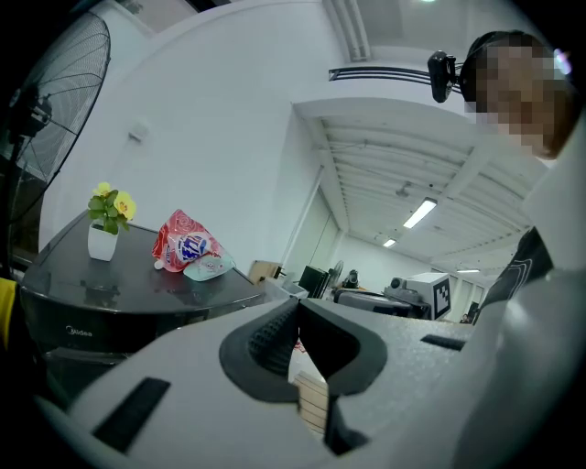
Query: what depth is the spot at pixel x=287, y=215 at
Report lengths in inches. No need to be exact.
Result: 72 in
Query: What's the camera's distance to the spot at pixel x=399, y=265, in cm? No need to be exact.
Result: 451 cm
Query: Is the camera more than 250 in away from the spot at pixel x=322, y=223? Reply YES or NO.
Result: NO
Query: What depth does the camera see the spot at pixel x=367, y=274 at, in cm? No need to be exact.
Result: 470 cm
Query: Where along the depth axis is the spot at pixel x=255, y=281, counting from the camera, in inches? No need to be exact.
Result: 63 in
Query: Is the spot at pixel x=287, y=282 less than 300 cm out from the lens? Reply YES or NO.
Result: YES
